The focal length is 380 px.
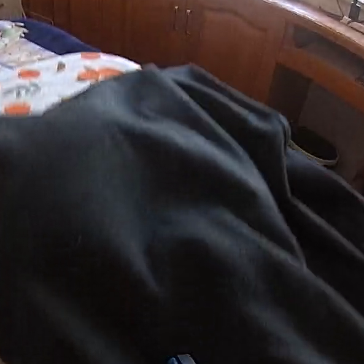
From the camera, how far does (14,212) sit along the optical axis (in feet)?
0.389

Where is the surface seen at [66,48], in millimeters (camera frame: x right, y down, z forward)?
(-303, -398, 1028)

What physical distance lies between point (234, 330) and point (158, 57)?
4.653 feet

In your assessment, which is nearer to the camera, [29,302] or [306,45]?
[29,302]

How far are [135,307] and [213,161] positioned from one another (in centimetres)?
7.3

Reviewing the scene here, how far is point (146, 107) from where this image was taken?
0.190 metres

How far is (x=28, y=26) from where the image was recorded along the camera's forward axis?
1.160m

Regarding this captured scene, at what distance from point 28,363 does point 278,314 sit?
90 millimetres

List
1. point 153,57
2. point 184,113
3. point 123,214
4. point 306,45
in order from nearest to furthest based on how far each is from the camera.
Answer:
point 123,214 < point 184,113 < point 306,45 < point 153,57

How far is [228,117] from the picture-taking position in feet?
0.691

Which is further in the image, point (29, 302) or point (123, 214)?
point (123, 214)

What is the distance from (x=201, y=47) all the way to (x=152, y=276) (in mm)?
1299

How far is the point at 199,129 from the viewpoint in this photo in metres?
0.185

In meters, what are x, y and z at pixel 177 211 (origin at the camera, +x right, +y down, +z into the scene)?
(-0.002, 0.011, 0.144)

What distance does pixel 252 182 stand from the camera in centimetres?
16.6

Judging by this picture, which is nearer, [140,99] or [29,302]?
[29,302]

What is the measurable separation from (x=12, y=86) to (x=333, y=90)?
1034 mm

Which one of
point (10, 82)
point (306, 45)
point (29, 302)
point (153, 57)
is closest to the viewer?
point (29, 302)

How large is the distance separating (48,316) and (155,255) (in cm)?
4.1

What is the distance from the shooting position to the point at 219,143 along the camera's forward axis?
0.599 feet

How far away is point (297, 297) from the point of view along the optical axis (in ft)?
0.453

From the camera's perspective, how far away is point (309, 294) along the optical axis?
0.460ft

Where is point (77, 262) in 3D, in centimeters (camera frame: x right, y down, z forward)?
(-3.3, 2.6, 11.6)
